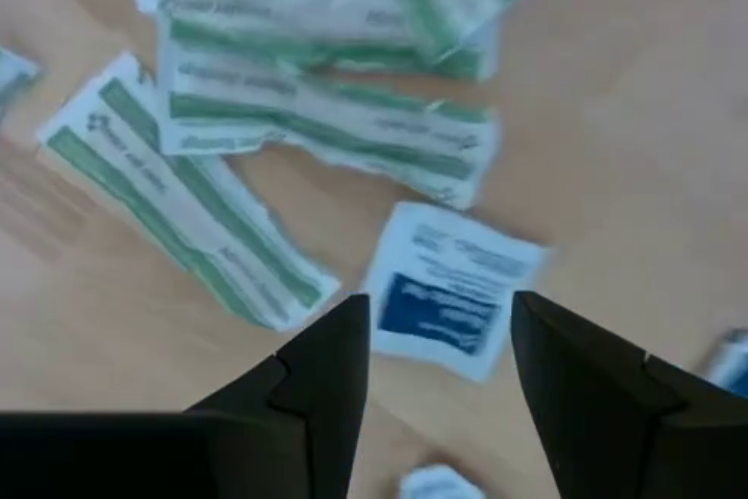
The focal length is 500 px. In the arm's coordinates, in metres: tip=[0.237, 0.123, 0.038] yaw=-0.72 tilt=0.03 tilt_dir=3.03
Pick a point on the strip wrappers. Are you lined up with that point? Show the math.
Strip wrappers: at (313, 110)
Where the gripper would land: (429, 241)
Offset right in the image ≈ -0.032 m
Offset up in the image ≈ 0.038 m
Image right, in the arm's axes = (cos(yaw), sin(yaw)) = (cos(-0.72), sin(-0.72)) = (0.752, -0.659)
Image up, in the arm's axes = (-sin(yaw), cos(yaw)) = (0.659, 0.752)
Move = offset right × image right + offset up × image up = -0.032 × (0.752, -0.659) + 0.038 × (0.659, 0.752) = (0.001, 0.050) m
New position = tip + move = (0.237, 0.123) + (0.001, 0.050) = (0.238, 0.173) m
Distance to move = √(0.001² + 0.050²) = 0.050 m
Lined up (within 0.02 m)? 0.050 ≥ 0.02, so no
